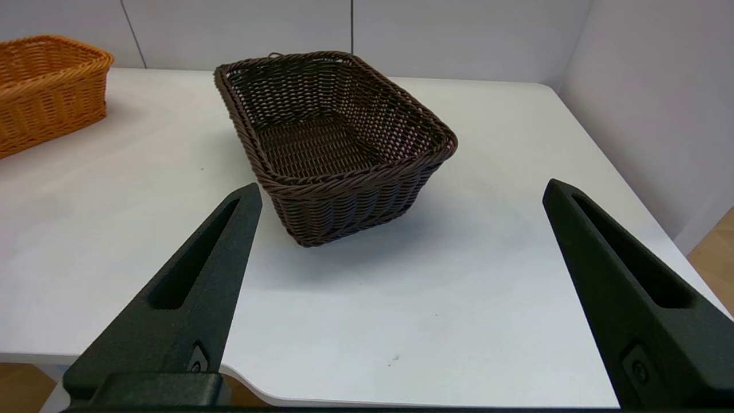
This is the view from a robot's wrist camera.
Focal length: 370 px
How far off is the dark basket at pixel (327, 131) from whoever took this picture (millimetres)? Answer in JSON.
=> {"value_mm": 625}
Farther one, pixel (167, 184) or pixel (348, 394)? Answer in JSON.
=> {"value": "pixel (167, 184)"}
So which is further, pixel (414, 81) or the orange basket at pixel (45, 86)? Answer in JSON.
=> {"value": "pixel (414, 81)"}
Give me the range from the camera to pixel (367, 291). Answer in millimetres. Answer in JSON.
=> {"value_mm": 402}
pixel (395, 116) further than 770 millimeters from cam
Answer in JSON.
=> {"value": false}
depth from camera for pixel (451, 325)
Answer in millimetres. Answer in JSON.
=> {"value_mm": 371}
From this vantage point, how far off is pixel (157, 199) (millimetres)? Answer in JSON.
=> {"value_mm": 510}
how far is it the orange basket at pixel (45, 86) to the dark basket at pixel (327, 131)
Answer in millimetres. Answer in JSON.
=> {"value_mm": 458}
